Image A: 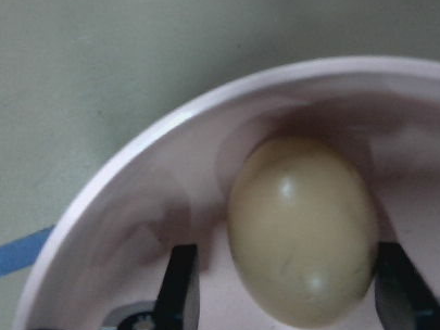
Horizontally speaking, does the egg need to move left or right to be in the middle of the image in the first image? left
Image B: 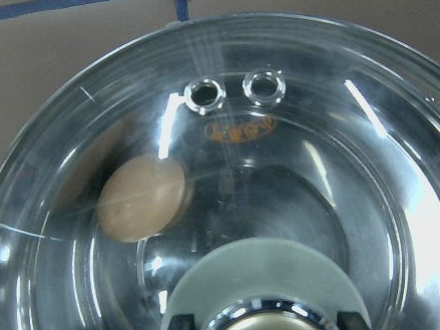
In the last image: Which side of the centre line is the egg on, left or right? left
